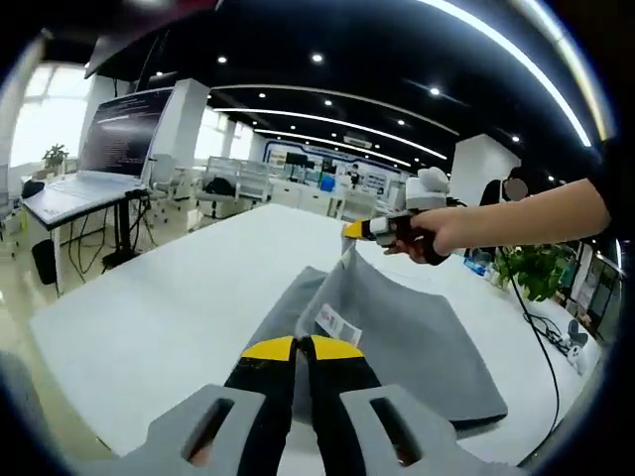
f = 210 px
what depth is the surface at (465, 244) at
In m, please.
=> Around 0.210 metres
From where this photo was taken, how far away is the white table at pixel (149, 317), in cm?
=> Around 19.2 centimetres
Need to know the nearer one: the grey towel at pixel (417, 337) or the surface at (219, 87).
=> The grey towel at pixel (417, 337)
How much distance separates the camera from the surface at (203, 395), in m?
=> Around 0.050 metres
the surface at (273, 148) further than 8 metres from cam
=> No
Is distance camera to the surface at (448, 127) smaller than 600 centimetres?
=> Yes
